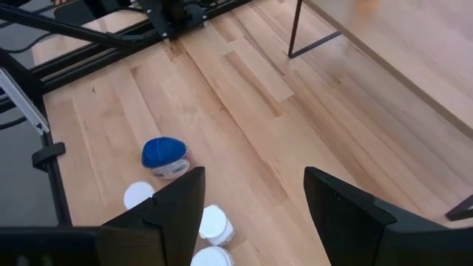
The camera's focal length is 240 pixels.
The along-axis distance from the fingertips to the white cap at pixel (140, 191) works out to 204 mm.
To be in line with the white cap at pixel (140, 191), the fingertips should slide 149 mm left.
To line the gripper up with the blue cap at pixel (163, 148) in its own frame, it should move 115 mm left and 86 mm down.
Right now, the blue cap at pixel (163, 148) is 267 mm from the gripper tips.
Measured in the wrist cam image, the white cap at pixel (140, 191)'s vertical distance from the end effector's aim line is 145 mm down.
